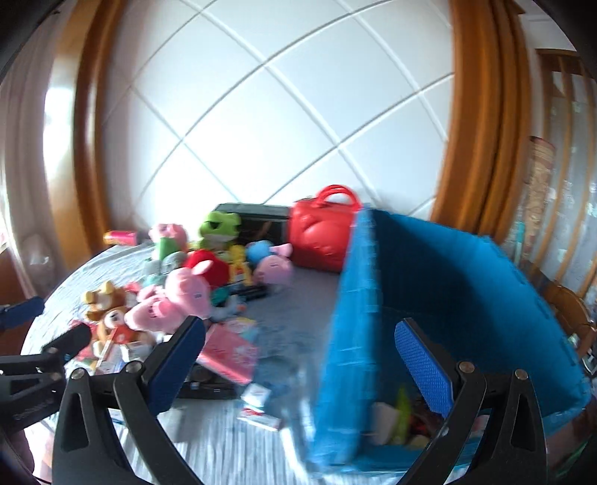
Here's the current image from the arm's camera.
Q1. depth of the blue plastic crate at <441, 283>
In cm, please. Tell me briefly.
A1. 59.1 cm or so.

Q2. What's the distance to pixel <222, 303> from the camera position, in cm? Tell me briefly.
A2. About 55.5 cm.

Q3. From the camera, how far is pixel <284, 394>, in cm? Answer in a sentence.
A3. That's 40.1 cm.

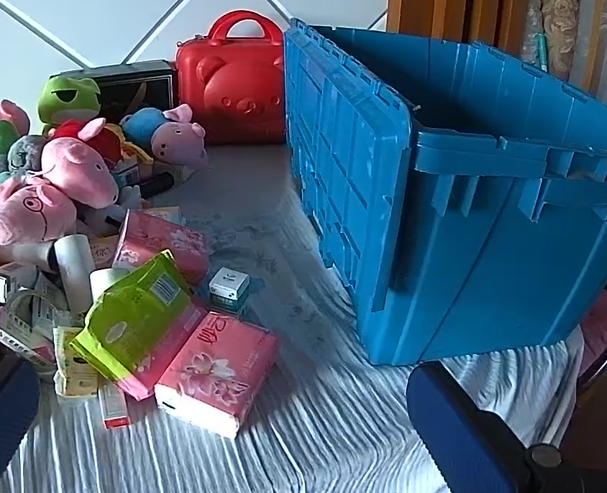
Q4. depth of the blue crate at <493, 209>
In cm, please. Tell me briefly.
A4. 36.0 cm or so.

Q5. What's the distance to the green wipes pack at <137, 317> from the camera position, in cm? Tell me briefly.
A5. About 41.7 cm.

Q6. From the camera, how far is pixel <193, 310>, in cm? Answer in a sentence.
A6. That's 47.5 cm.

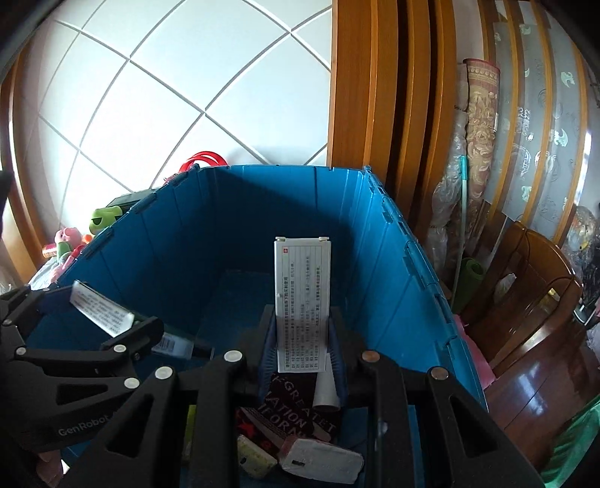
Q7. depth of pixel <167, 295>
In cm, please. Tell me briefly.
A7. 36.2 cm or so.

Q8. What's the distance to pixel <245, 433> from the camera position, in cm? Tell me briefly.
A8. About 26.7 cm.

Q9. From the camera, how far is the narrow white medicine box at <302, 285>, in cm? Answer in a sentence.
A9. That's 12.2 cm.

